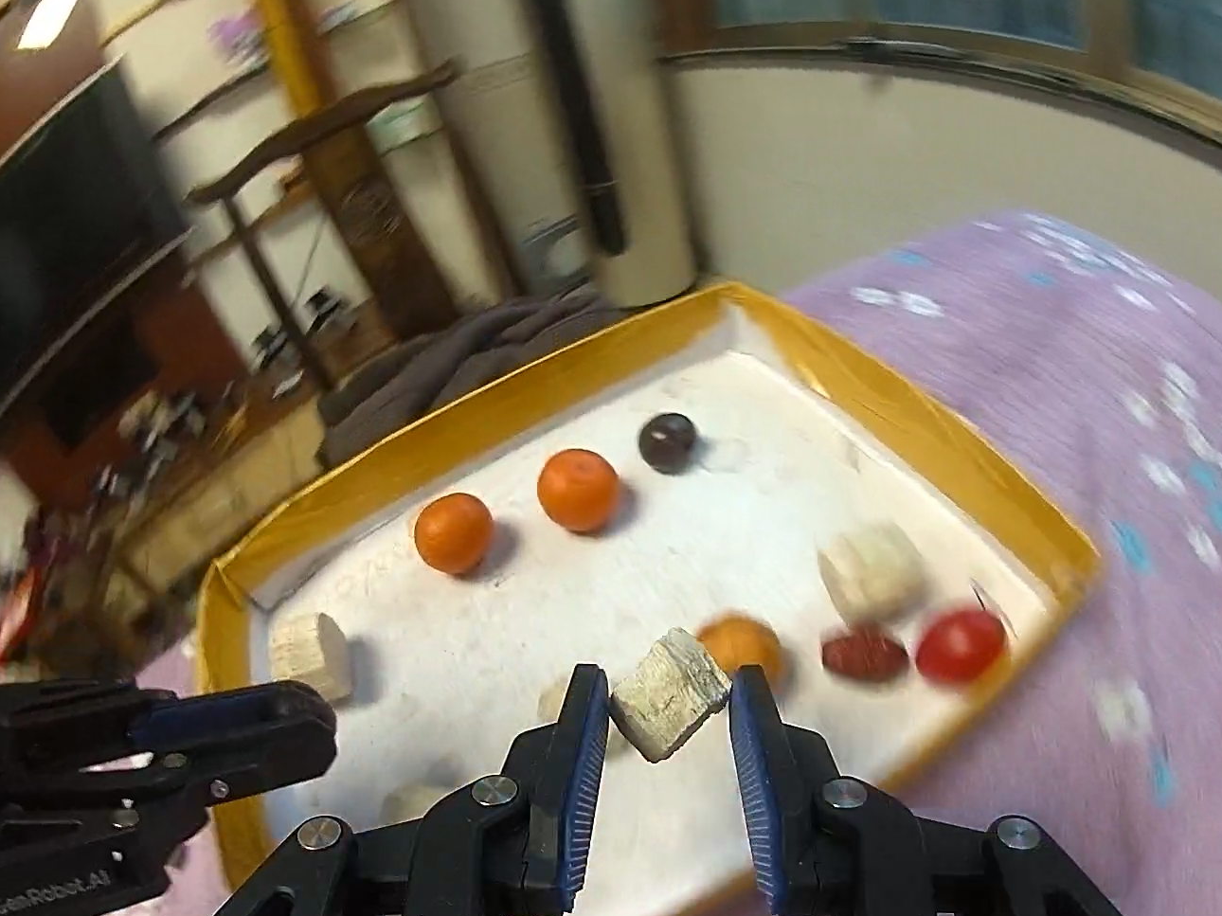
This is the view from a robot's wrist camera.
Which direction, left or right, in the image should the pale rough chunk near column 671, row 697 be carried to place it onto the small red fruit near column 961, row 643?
right
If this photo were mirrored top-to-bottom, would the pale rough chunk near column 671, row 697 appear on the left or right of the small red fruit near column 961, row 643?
left
